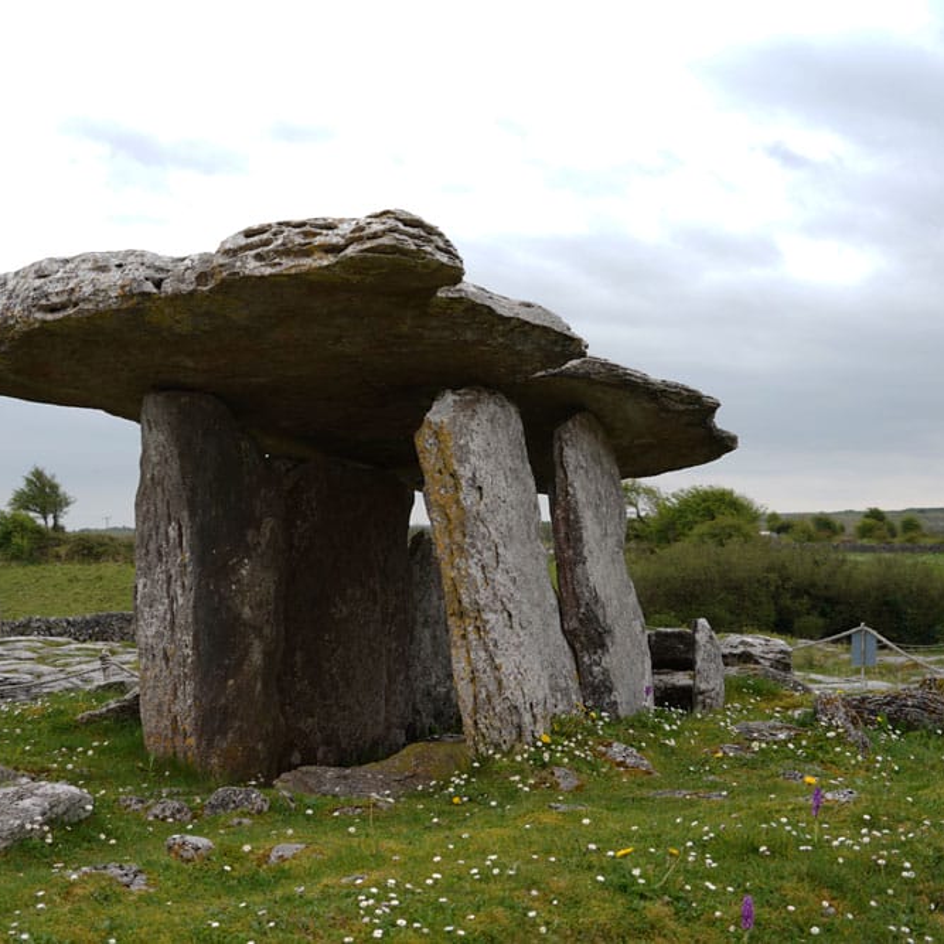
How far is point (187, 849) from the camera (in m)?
7.605
